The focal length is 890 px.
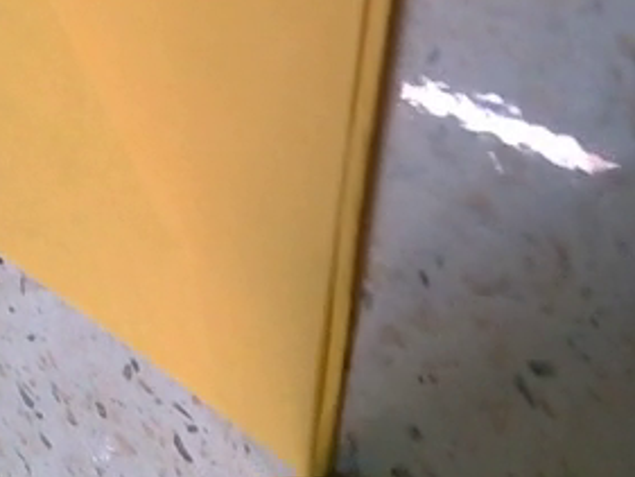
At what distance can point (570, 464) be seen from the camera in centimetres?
7.1

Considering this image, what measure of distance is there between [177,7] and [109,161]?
0.024 m

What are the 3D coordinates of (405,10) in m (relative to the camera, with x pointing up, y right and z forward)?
(0.017, 0.006, 0.065)

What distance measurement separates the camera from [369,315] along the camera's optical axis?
0.263ft

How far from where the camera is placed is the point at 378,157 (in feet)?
0.236

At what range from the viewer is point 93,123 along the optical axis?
0.320 ft

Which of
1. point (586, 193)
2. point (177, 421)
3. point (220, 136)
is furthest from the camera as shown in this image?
point (177, 421)

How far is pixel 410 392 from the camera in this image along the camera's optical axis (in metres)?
0.080

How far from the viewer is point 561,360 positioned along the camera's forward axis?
0.223 ft

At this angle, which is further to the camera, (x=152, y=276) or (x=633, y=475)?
(x=152, y=276)

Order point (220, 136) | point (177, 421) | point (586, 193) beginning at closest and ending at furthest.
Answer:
point (586, 193) < point (220, 136) < point (177, 421)

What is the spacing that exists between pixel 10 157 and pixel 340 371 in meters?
0.055

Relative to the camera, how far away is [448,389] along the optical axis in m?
0.077

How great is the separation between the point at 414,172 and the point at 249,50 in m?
0.019

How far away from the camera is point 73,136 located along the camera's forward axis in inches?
4.01

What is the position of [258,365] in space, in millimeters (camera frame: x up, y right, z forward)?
(-13, -6, 94)

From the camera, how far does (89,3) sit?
3.55 inches

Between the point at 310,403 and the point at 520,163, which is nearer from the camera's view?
the point at 520,163

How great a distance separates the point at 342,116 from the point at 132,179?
3.4cm

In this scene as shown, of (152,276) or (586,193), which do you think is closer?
(586,193)

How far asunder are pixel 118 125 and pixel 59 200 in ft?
0.064

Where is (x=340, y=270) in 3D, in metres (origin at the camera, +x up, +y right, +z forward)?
(-0.003, 0.002, 0.079)

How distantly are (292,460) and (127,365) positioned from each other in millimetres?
29
